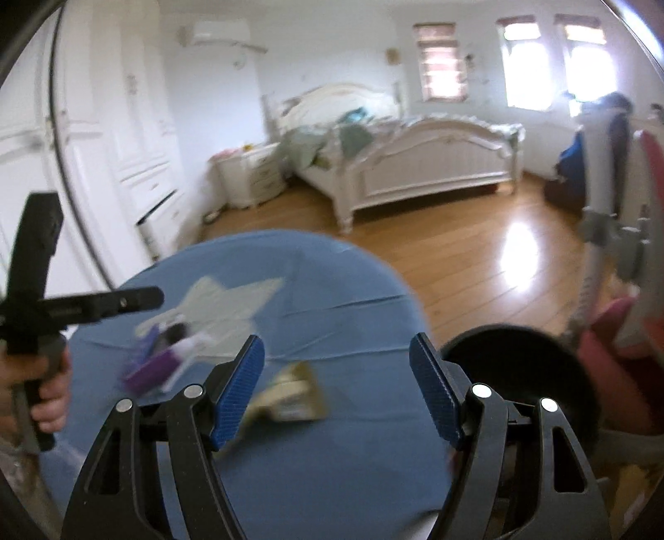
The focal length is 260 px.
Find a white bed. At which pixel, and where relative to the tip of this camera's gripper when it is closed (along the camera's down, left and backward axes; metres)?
(416, 166), offset (-0.795, -0.555, -1.459)

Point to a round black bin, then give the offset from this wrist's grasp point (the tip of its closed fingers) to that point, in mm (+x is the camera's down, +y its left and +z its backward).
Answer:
(519, 366), offset (113, -306, -198)

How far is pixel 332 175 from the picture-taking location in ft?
4.759

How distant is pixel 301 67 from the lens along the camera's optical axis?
8.252 ft

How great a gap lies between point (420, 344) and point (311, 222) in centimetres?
188.4

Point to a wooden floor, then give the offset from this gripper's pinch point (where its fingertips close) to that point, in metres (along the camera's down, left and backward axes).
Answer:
(456, 257), offset (-0.141, -0.652, -1.140)

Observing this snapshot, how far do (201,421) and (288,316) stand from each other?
201 millimetres

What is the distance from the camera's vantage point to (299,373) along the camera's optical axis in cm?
18.3

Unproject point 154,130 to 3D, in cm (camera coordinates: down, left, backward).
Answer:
(-102.7, 126.8, -124.7)

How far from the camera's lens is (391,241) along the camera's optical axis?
1502 mm

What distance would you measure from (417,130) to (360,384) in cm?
169.4

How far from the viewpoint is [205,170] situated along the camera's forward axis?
232.3 cm

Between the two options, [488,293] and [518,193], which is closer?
[488,293]

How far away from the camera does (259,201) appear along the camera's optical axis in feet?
8.306

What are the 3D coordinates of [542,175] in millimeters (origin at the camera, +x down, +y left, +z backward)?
(-1260, -2583, -2219)

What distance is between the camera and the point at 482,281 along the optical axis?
3.541 ft

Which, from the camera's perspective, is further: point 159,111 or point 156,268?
point 159,111

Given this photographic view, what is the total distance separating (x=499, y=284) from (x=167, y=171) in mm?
2212

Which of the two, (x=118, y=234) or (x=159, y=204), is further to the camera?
(x=159, y=204)

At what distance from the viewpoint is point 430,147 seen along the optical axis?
1539 millimetres
